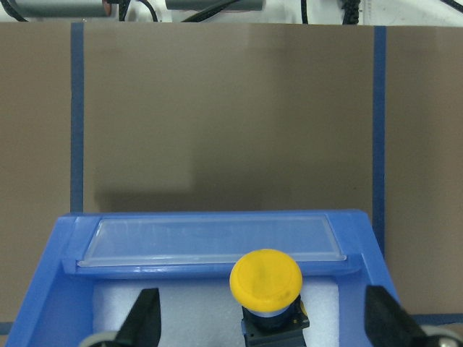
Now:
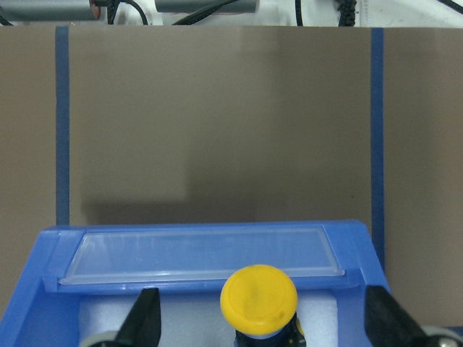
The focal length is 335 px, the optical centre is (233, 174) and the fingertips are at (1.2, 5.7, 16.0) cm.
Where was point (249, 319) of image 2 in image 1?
[256, 297]
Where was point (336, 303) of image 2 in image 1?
[337, 288]
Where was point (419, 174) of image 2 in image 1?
[419, 167]
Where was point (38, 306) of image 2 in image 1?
[58, 286]
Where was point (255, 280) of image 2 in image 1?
[262, 262]
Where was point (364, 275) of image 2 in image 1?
[365, 260]
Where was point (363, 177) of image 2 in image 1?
[365, 170]
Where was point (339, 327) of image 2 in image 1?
[340, 311]
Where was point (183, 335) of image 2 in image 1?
[192, 318]
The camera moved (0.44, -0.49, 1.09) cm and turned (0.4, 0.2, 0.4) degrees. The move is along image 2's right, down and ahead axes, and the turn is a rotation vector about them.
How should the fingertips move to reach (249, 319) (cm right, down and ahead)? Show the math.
In image 1: (256, 297)
Lens distortion: small
With the camera's turn undone = (256, 297) rotated by (-0.4, -0.2, -0.4) degrees = (256, 299)
Disparity in y = 299 − 319 = -20 px
Pixels from centre = 299 − 174 = 125 px
Depth = (focal length × move down − pixels from centre × move ahead) ÷ disparity = (335 × (-0.49) − 125 × 1.09) ÷ (-20) = (-164.15 − 136.25) ÷ (-20) = -300.4 ÷ (-20) = 15.0 cm
Right of the camera = (x − centre x) × depth ÷ focal length = (249 − 233) × 15.0 ÷ 335 = 0.7 cm
Down from the camera = (y − centre y) × depth ÷ focal length = (319 − 174) × 15.0 ÷ 335 = 6.5 cm
From the fingertips = (right, down, depth) − fingertips = (0.7, 6.5, 15.0) − (1.2, 5.7, 16.0) = (-0.5, 0.8, -1.0) cm
If I closed now, would that point be between the fingertips? yes
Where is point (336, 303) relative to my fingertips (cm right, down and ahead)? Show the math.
In image 1: (337, 288)
Lens distortion: small
With the camera's turn undone = (337, 288) rotated by (-0.4, -0.2, -0.4) degrees = (337, 290)
Disparity in y = 290 − 303 = -13 px
Pixels from centre = 290 − 174 = 116 px
Depth = (focal length × move down − pixels from centre × move ahead) ÷ disparity = (335 × (-0.49) − 116 × 1.09) ÷ (-13) = (-164.15 − 126.44) ÷ (-13) = -290.59 ÷ (-13) = 22.4 cm
Right of the camera = (x − centre x) × depth ÷ focal length = (336 − 233) × 22.4 ÷ 335 = 6.9 cm
Down from the camera = (y − centre y) × depth ÷ focal length = (303 − 174) × 22.4 ÷ 335 = 8.6 cm
From the fingertips = (right, down, depth) − fingertips = (6.9, 8.6, 22.4) − (1.2, 5.7, 16.0) = (5.7, 2.9, 6.4) cm
If I closed now, would that point be between the fingertips? no
